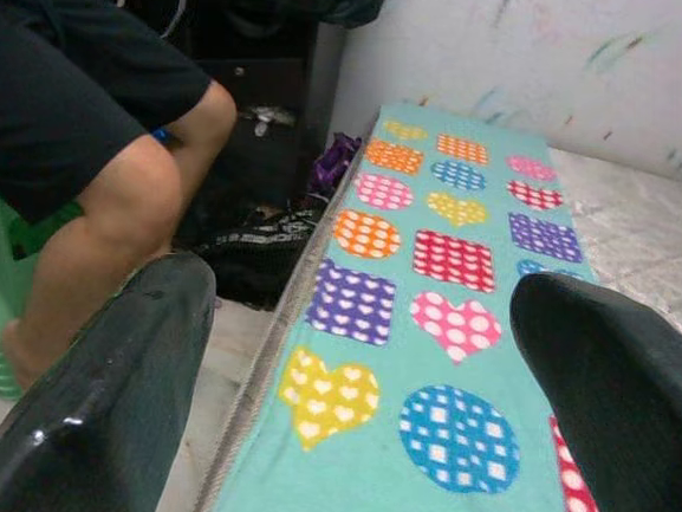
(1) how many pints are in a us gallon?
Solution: 8 pints
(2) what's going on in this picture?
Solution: a gripper is held over a long colorful cloth on a flat surface, with someone in dark shorts sitting off to the left and a scribbled-on wall behind.
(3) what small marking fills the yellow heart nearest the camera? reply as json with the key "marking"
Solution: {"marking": "white hearts"}
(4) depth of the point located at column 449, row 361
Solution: About 58.1 cm
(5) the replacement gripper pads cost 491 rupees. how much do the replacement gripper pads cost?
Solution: 491 rupees
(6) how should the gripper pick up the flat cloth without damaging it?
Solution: pinch an edge and lift gently
